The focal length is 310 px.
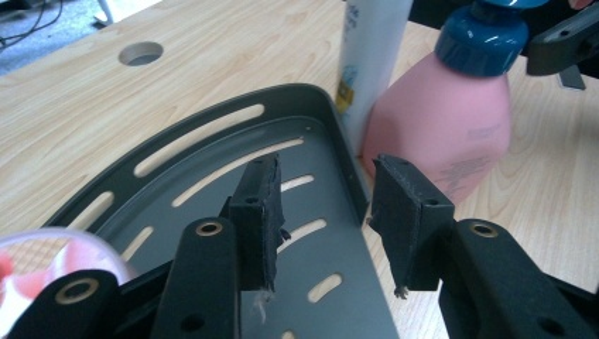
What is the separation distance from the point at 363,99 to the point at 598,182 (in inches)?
8.34

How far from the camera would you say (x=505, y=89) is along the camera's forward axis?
6.21 inches

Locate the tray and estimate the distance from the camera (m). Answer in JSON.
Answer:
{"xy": [283, 91], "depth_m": 0.255}

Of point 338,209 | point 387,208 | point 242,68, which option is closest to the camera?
point 387,208

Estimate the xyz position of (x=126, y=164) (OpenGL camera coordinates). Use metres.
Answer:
(-0.119, 0.004, -0.210)

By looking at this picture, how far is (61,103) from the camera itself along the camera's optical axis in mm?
297

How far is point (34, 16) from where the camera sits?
5.258 feet

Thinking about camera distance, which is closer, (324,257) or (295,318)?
(295,318)

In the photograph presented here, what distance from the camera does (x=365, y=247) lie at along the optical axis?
0.209 metres

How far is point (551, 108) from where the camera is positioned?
30.3 cm

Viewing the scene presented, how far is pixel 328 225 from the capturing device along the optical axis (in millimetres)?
219

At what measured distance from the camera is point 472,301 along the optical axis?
62 millimetres

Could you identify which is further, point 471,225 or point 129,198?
point 129,198

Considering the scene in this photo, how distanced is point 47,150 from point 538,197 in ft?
1.330

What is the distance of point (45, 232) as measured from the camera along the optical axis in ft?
0.450

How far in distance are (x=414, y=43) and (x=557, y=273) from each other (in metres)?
0.282

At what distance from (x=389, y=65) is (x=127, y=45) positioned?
12.56 inches

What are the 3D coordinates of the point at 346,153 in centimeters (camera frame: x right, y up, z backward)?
(3.3, 1.2, -21.8)
